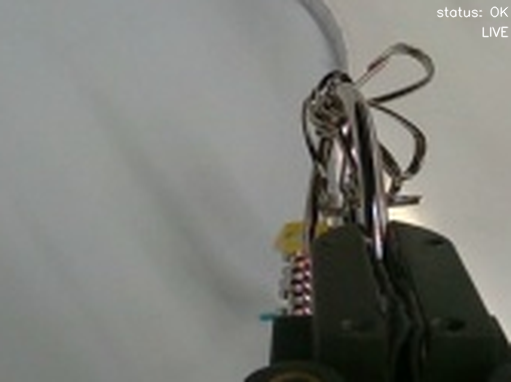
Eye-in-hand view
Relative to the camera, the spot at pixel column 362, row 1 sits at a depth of 30.6 cm.
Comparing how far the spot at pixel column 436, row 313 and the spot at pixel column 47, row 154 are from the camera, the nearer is the spot at pixel column 436, row 313.
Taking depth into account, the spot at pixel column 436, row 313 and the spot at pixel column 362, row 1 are 24.6 cm apart.
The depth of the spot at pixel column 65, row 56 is 31.3 cm.
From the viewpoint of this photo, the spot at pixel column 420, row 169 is 29.3 cm away.
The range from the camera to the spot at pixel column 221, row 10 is 31.7 cm.
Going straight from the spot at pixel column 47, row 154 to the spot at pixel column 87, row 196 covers 2.6 cm.
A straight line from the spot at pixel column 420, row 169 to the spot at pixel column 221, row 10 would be 11.7 cm long.
